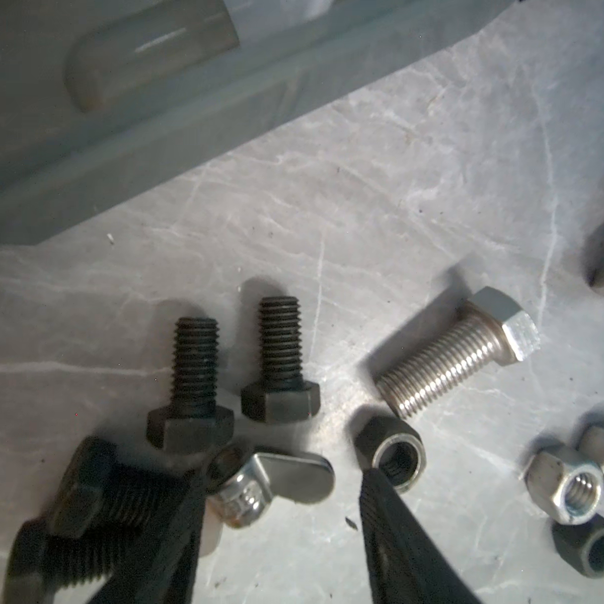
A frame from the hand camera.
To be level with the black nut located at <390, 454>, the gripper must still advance 0.9 inches.
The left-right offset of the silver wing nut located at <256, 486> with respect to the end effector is 0.3 inches to the left.
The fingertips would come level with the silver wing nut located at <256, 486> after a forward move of 0.2 inches.
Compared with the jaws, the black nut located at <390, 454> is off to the right.
